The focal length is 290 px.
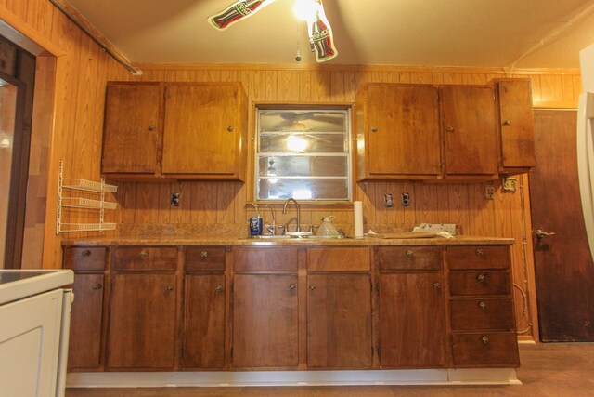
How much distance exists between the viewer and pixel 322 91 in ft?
8.59

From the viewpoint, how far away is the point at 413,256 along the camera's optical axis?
74.7 inches

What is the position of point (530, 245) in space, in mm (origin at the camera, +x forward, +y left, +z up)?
(2576, -2100, -426)

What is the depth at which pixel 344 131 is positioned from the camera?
264 cm

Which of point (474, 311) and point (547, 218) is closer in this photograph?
point (474, 311)

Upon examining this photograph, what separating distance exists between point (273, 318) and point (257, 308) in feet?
0.39

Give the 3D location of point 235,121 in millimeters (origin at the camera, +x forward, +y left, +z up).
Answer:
(2258, 487, 607)

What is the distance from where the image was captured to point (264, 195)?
2.58 metres

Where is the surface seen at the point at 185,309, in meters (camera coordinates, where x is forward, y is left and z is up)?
(1.83, 0.72, -0.71)

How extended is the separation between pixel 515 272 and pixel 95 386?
3368mm

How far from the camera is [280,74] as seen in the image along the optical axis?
2.62 meters

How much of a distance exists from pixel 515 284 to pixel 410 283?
139cm

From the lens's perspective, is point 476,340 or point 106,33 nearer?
point 476,340

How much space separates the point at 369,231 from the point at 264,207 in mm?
935

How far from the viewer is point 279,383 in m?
1.87

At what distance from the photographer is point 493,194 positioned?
2.59 m

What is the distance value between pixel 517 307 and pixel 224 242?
259 cm

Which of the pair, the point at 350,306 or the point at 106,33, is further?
the point at 106,33

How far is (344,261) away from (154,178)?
1.60 m

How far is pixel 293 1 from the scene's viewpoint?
192 cm

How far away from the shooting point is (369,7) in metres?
1.94
